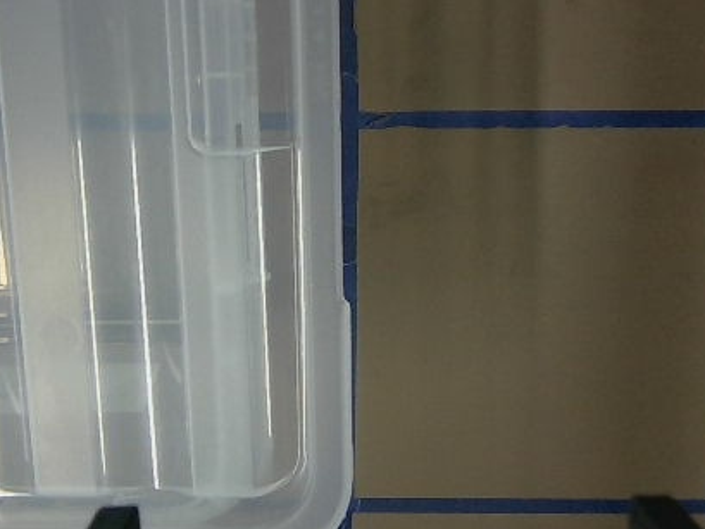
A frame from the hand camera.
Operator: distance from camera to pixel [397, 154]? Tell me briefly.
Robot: Around 46.6cm.
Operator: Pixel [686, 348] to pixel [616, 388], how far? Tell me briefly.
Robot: Looks like 4.8cm.
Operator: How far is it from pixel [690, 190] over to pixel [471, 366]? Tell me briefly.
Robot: The distance is about 16.5cm.
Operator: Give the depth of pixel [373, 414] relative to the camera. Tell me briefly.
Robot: Close to 50.3cm.
